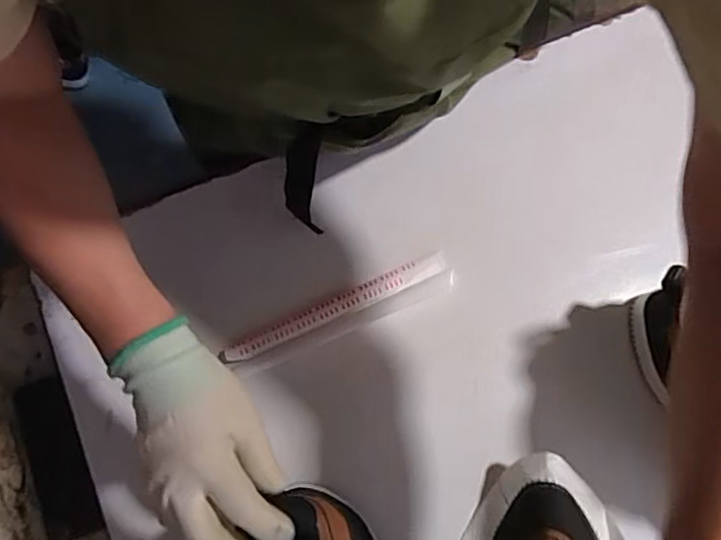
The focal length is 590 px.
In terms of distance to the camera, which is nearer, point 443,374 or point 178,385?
point 178,385

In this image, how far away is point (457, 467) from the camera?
51.5 cm

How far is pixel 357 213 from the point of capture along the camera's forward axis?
0.571 m

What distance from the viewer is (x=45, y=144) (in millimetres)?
343

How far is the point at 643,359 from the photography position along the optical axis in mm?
525

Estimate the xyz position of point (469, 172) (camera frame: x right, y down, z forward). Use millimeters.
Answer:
(111, -99, 600)

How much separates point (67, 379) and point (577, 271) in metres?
0.476

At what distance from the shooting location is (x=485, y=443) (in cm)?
52.0

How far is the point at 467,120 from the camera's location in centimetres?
62.0

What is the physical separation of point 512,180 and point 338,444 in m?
0.311

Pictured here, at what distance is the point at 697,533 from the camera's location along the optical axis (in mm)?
256

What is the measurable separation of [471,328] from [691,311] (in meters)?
0.270

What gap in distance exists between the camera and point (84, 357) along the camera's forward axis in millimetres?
529

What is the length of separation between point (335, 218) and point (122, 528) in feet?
1.081

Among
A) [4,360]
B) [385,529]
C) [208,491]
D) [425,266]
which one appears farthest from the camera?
[4,360]

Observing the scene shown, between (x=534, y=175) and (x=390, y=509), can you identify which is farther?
(x=534, y=175)

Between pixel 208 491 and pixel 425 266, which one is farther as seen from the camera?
pixel 425 266

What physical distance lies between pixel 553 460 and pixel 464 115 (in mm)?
353

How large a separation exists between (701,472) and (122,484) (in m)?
0.445

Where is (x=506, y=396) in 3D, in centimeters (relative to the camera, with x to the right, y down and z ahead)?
(13.1, 11.4, 52.9)

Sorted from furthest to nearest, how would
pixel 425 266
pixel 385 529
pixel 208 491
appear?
pixel 425 266
pixel 385 529
pixel 208 491

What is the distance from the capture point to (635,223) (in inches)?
22.21

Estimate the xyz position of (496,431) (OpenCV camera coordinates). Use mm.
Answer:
(121, 143, 522)
